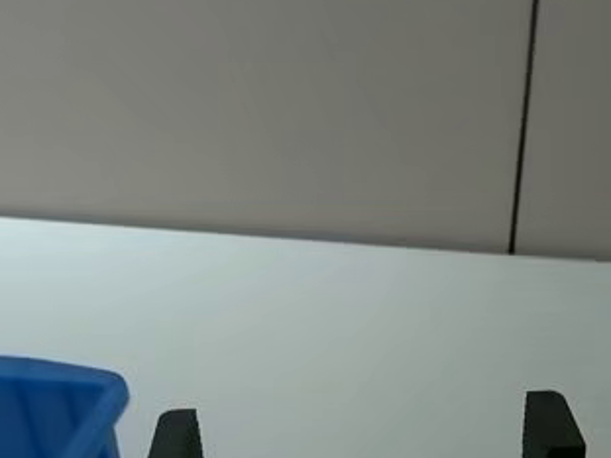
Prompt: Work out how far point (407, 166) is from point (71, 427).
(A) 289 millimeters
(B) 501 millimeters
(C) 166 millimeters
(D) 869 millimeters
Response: A

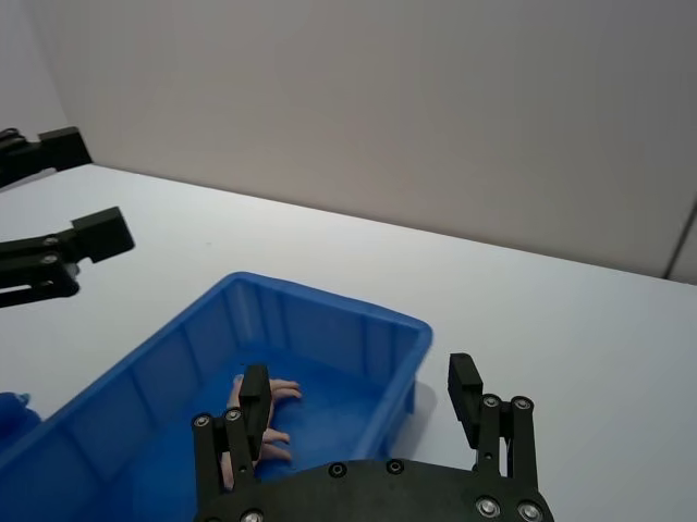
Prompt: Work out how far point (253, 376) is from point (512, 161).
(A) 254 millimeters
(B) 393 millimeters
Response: B

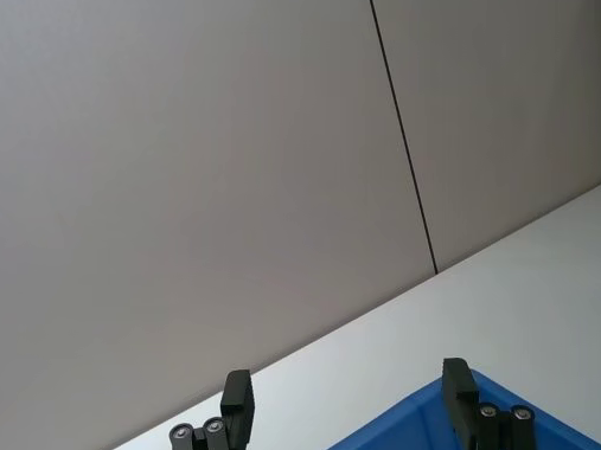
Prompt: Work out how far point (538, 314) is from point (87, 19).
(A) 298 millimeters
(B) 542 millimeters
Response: B

